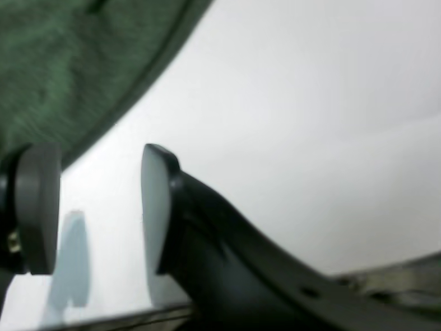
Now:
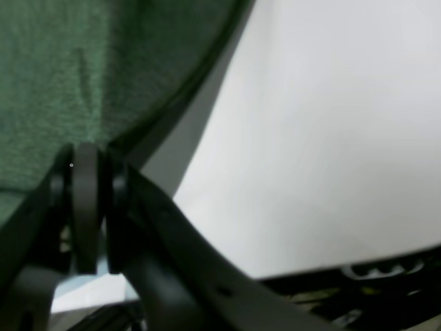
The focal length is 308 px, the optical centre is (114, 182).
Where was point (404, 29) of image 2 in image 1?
[298, 110]
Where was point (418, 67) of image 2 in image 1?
[304, 140]
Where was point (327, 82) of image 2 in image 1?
[246, 138]
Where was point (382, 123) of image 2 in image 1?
[280, 177]
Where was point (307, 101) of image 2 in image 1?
[231, 150]
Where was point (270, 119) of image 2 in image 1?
[204, 160]
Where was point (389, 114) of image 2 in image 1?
[284, 171]
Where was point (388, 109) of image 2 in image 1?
[284, 167]
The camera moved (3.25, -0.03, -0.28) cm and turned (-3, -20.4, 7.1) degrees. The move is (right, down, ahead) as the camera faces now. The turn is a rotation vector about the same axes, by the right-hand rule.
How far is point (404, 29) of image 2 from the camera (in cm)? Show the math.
Same point in image 1: (298, 110)
Lens distortion: too large to triangulate
Depth by eye ≈ 14.2 cm
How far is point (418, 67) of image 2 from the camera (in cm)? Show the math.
Same point in image 1: (304, 140)
Lens distortion: too large to triangulate
Depth by eye ≈ 13.9 cm
